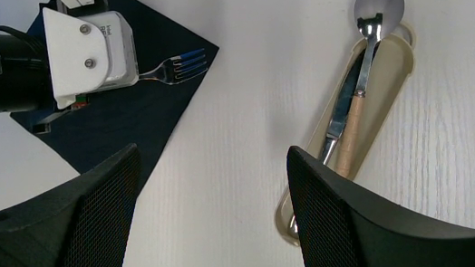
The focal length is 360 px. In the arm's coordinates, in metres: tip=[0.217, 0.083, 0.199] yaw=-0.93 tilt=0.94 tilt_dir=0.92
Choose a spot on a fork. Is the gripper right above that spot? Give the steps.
Fork: at (175, 71)
Where the gripper would land: (286, 129)
Offset right in the picture ≈ -0.108 m
Offset up in the picture ≈ 0.057 m
Picture right, in the arm's axes = (cos(yaw), sin(yaw)) = (cos(-0.93), sin(-0.93)) = (0.598, -0.802)
Picture up, in the arm's axes = (-sin(yaw), cos(yaw)) = (0.802, 0.598)
Move = offset right × picture right + offset up × picture up = -0.108 × (0.598, -0.802) + 0.057 × (0.802, 0.598) = (-0.019, 0.121) m
Target = tip + move = (0.217, 0.083) + (-0.019, 0.121) = (0.198, 0.204) m
Distance to move = √((-0.019)² + 0.121²) = 0.122 m
Lined up (within 0.02 m)? 0.122 ≥ 0.02, so no
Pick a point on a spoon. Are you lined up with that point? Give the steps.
Spoon: at (378, 8)
Where the gripper would land: (286, 129)
Offset right in the picture ≈ 0.078 m
Offset up in the picture ≈ 0.103 m
Picture right, in the arm's axes = (cos(yaw), sin(yaw)) = (cos(-0.93), sin(-0.93)) = (0.598, -0.802)
Picture up, in the arm's axes = (-sin(yaw), cos(yaw)) = (0.802, 0.598)
Move = offset right × picture right + offset up × picture up = 0.078 × (0.598, -0.802) + 0.103 × (0.802, 0.598) = (0.129, -0.001) m
Target = tip + move = (0.217, 0.083) + (0.129, -0.001) = (0.346, 0.082) m
Distance to move = √(0.129² + (-0.001)²) = 0.129 m
Lined up (within 0.02 m)? 0.129 ≥ 0.02, so no
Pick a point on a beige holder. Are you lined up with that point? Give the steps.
Beige holder: at (392, 64)
Where the gripper would land: (286, 129)
Offset right in the picture ≈ 0.090 m
Offset up in the picture ≈ 0.057 m
Picture right, in the arm's axes = (cos(yaw), sin(yaw)) = (cos(-0.93), sin(-0.93)) = (0.598, -0.802)
Picture up, in the arm's axes = (-sin(yaw), cos(yaw)) = (0.802, 0.598)
Move = offset right × picture right + offset up × picture up = 0.090 × (0.598, -0.802) + 0.057 × (0.802, 0.598) = (0.100, -0.038) m
Target = tip + move = (0.217, 0.083) + (0.100, -0.038) = (0.317, 0.045) m
Distance to move = √(0.100² + (-0.038)²) = 0.107 m
Lined up (within 0.02 m)? 0.107 ≥ 0.02, so no
